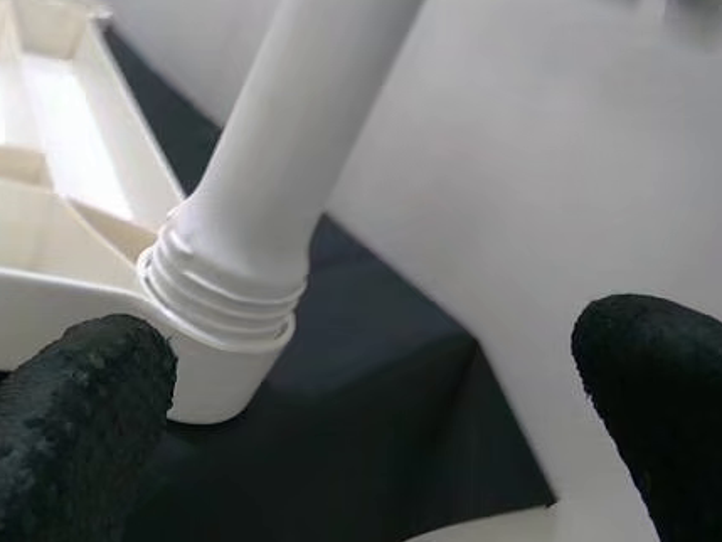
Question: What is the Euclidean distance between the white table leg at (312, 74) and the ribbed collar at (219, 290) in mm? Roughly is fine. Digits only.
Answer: 85

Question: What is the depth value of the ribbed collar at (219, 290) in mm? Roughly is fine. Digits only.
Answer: 255

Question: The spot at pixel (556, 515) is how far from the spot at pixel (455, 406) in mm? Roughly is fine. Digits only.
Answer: 92

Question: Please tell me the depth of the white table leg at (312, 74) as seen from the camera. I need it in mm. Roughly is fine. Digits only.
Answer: 232

